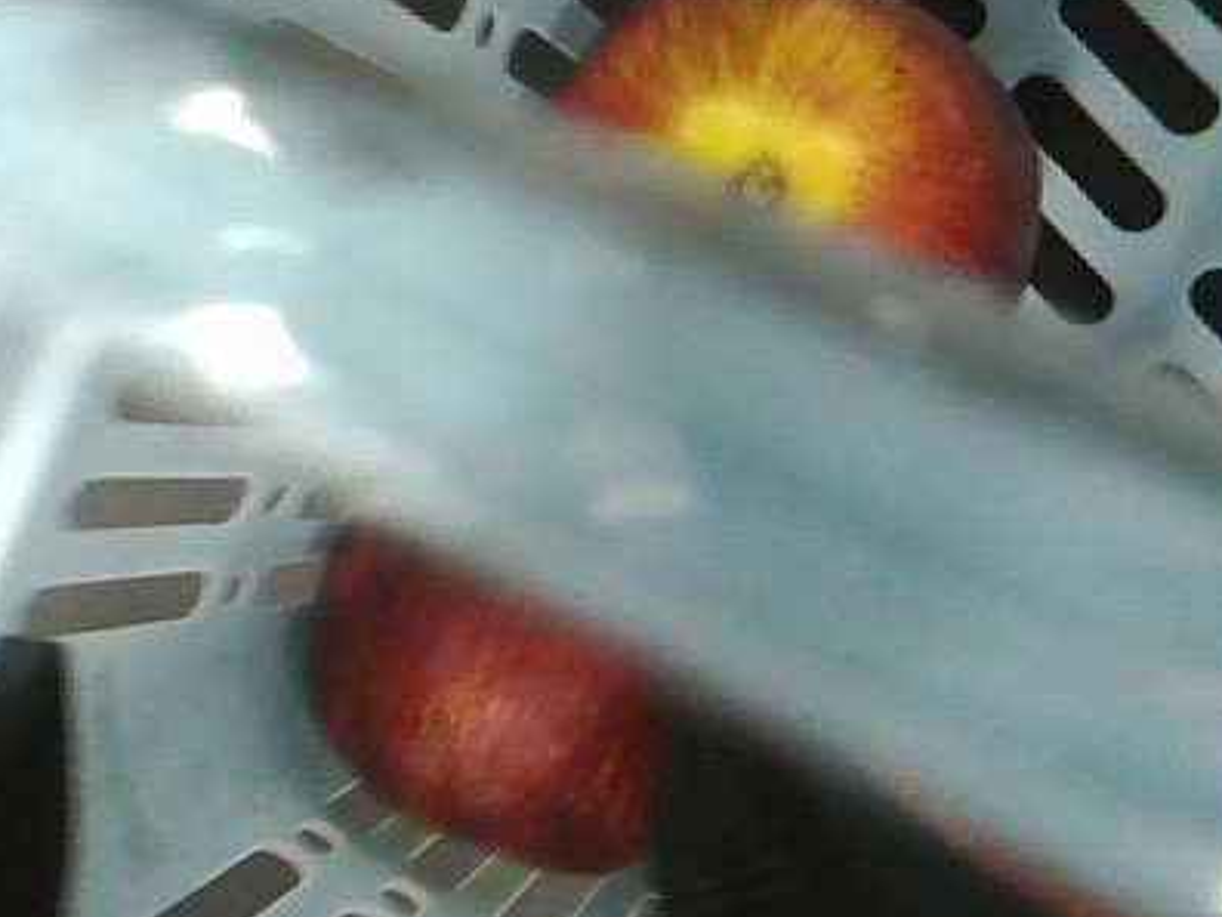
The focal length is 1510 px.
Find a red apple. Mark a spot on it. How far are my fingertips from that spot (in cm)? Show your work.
Where the fingertips would meet: at (398, 757), depth ≈ 12.0 cm
Red apple: at (785, 75), depth ≈ 23.8 cm
Ahead = object depth − fingertip depth = 23.8 − 12.0 = 11.8 cm
Right of the fingertips ≈ 6.0 cm
Down from the fingertips ≈ -7.8 cm
Straight-line distance = √(ahead² + right² + down²) = √(11.8² + 6.0² + (-7.8)²) = 15.4 cm
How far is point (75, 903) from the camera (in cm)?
20.3
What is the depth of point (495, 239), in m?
0.067
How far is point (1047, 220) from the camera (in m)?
0.269
